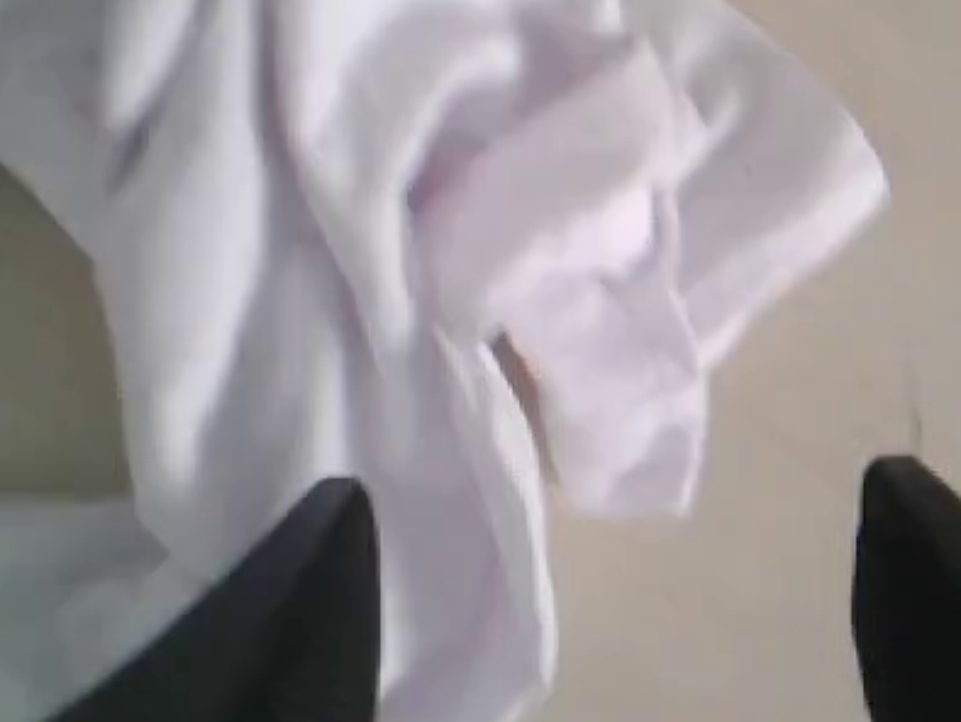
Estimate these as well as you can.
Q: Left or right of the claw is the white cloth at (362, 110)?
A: left
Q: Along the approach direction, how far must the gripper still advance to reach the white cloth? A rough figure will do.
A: 212 millimeters
